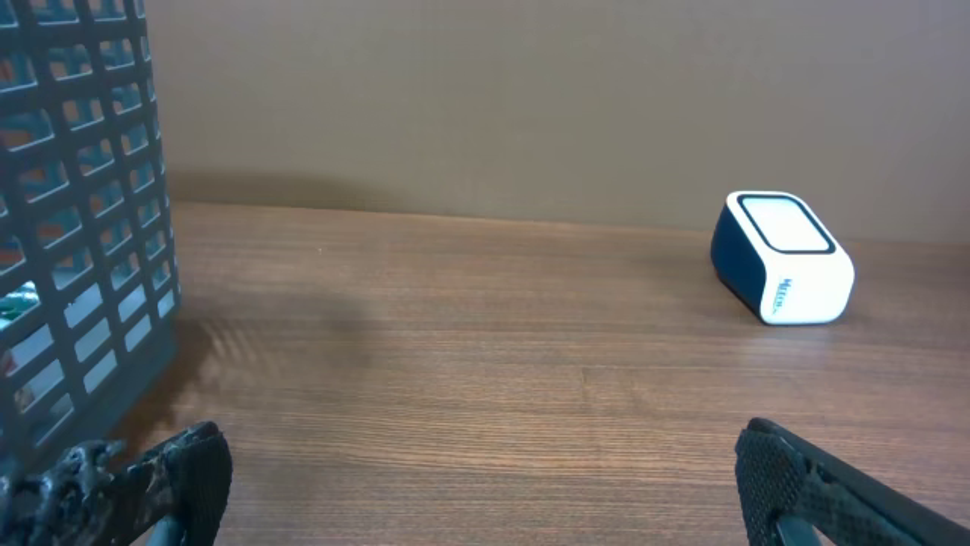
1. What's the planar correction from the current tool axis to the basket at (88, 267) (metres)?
Left by 0.208 m / down by 0.037 m
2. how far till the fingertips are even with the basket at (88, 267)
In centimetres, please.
15.8 cm
